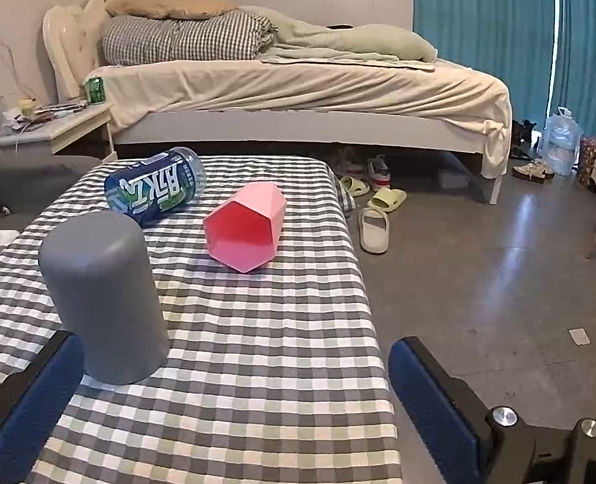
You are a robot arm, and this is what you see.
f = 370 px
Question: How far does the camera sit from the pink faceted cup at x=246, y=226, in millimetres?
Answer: approximately 308 mm

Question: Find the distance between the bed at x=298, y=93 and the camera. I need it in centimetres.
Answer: approximately 141.0 cm

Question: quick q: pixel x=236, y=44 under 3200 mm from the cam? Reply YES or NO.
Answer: YES

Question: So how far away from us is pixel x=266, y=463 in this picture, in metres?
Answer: approximately 0.179 m

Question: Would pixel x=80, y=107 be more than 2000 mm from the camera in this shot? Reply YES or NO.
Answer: NO

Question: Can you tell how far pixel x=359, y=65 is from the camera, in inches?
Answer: approximately 54.8 in

